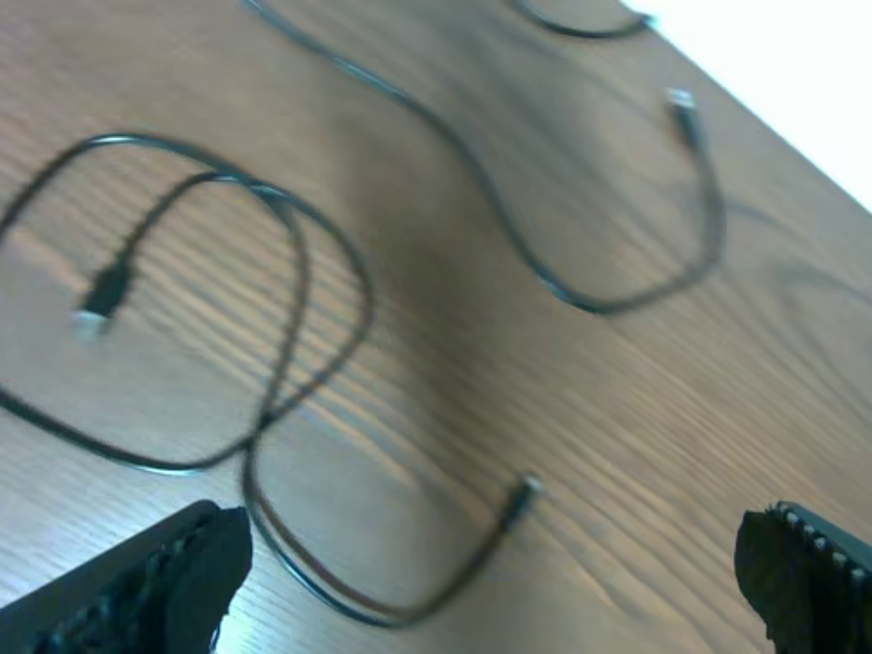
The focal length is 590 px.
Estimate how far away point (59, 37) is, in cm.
29.6
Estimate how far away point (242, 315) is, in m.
0.304
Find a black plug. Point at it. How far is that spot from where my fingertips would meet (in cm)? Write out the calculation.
Where the fingertips would meet: at (492, 536), depth ≈ 9.5 cm
Black plug: at (104, 298), depth ≈ 28.4 cm
Forward = object depth − fingertip depth = 28.4 − 9.5 = 18.9 cm
Right of the fingertips ≈ -19.0 cm
Down from the fingertips ≈ -4.8 cm
Distance = √(forward² + right² + down²) = √(18.9² + (-19.0)² + (-4.8)²) = 27.2 cm
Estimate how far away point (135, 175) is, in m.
0.297
